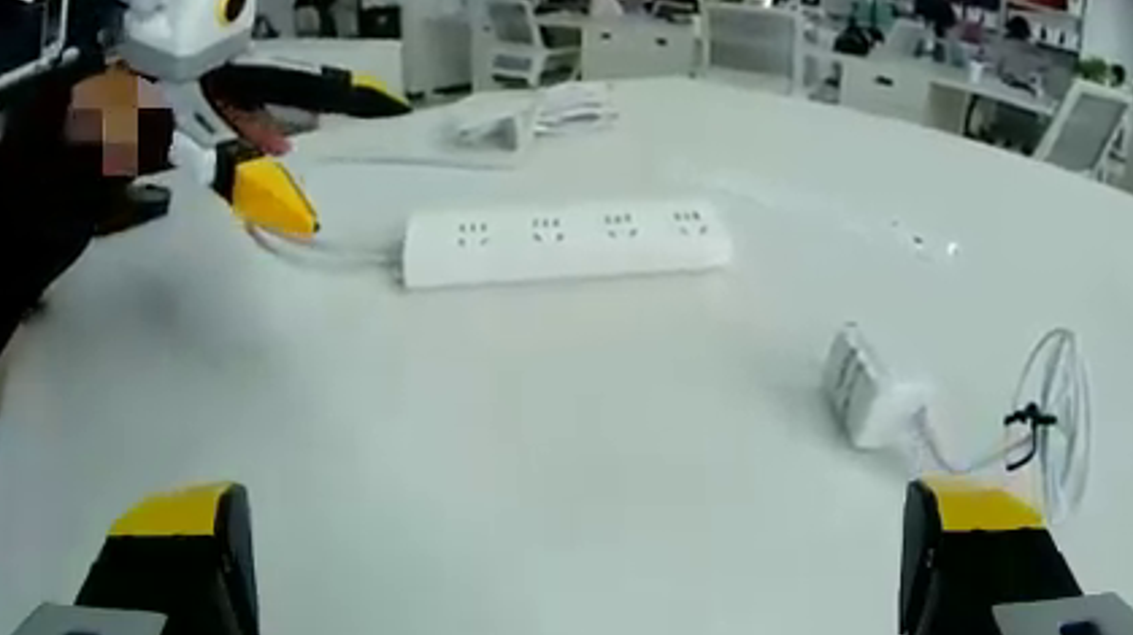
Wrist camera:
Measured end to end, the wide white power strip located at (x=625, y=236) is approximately 20cm.
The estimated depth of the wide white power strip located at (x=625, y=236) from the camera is 35cm.
